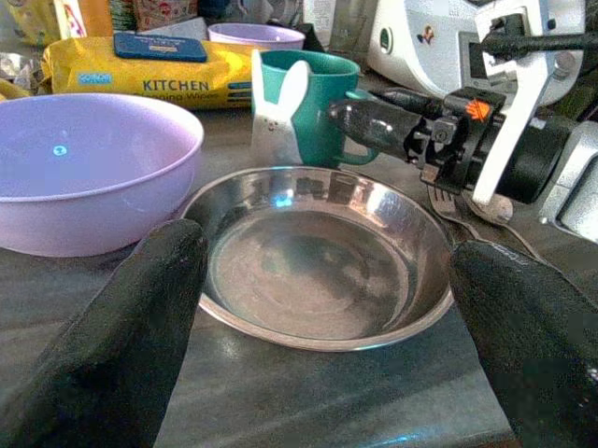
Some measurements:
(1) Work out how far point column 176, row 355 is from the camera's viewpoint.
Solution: 79 mm
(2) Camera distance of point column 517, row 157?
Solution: 207 mm
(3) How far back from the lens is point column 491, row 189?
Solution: 213 mm
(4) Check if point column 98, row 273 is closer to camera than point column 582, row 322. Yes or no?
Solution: no
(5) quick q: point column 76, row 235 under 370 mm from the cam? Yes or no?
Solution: yes
